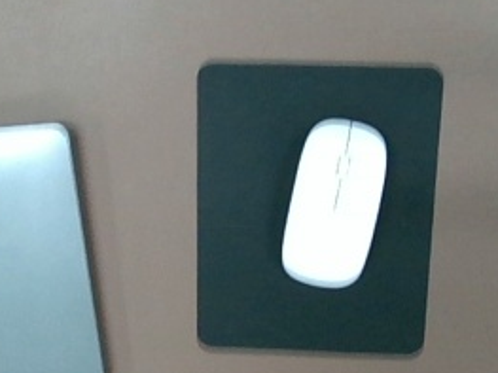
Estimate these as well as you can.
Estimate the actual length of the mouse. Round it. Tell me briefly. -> Somewhere around 12 centimetres.
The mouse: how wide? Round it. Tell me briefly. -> Probably around 6 centimetres.
